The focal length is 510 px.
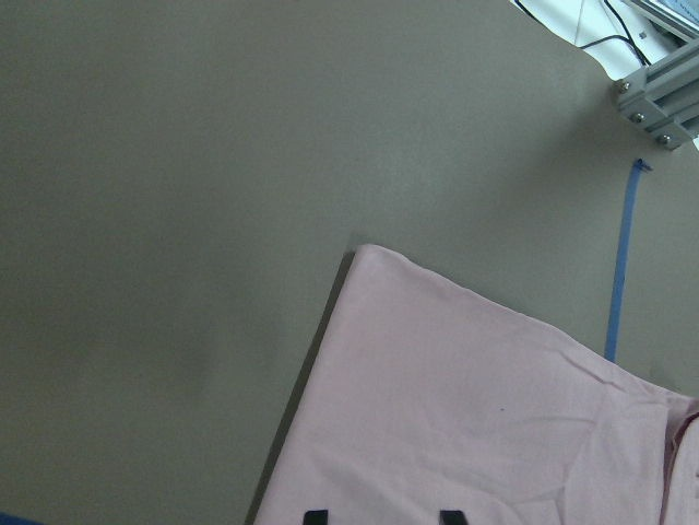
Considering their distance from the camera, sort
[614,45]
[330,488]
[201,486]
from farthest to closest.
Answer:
[614,45]
[330,488]
[201,486]

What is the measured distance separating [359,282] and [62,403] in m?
0.142

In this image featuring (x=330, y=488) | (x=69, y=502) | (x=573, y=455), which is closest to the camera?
(x=69, y=502)

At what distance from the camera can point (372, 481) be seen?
243 millimetres

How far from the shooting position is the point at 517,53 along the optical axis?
365 mm

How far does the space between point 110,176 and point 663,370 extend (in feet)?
1.208

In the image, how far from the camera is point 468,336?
28.7cm

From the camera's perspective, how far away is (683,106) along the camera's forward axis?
376 millimetres

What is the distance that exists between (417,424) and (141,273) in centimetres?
15.3

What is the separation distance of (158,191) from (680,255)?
383 millimetres

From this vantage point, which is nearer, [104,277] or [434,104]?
[104,277]

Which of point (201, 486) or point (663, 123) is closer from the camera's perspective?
point (201, 486)

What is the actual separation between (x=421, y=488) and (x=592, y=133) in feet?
0.938

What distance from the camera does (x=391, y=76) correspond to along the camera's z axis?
1.012 ft

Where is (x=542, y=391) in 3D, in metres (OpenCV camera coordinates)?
(0.114, 0.075, 0.302)

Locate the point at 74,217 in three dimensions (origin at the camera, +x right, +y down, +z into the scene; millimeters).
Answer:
(-116, -20, 213)

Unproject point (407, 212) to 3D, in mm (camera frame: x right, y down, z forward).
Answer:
(33, -30, 290)

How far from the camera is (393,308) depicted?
27.0 centimetres

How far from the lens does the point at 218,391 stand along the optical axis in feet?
0.730

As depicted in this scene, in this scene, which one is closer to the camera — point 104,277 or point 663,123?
point 104,277

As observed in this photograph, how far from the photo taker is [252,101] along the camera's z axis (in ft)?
0.862

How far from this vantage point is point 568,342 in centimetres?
32.0

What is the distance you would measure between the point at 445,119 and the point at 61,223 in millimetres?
222
